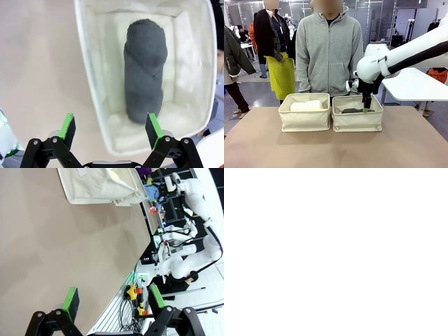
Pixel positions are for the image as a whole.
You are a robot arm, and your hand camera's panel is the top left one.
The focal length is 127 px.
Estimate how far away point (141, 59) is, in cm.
20.4
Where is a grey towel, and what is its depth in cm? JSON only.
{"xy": [145, 70], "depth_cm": 20.9}
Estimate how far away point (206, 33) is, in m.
0.171
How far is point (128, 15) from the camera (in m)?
0.240
